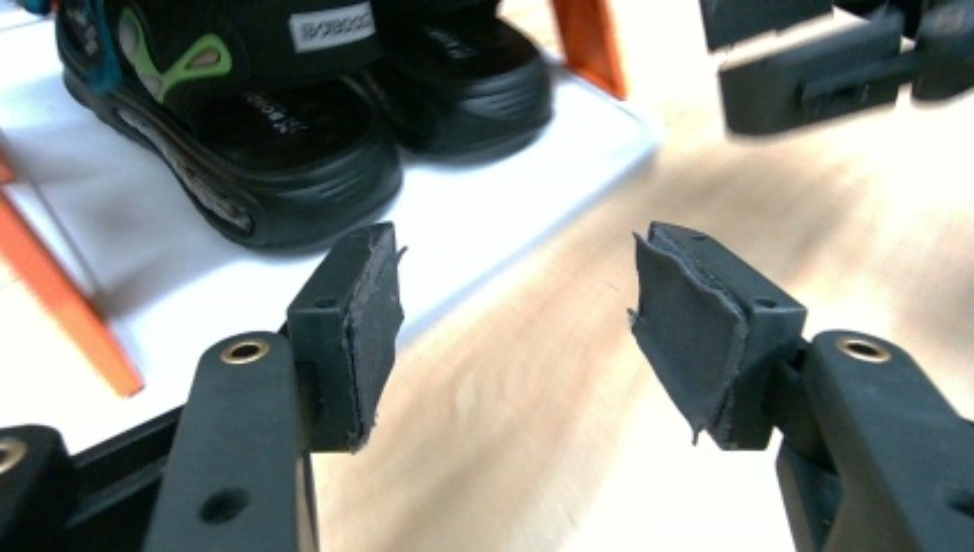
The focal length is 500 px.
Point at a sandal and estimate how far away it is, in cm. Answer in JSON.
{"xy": [458, 83], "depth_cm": 18.8}
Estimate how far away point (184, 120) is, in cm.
16.4
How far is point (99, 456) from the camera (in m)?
0.063
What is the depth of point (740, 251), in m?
0.217
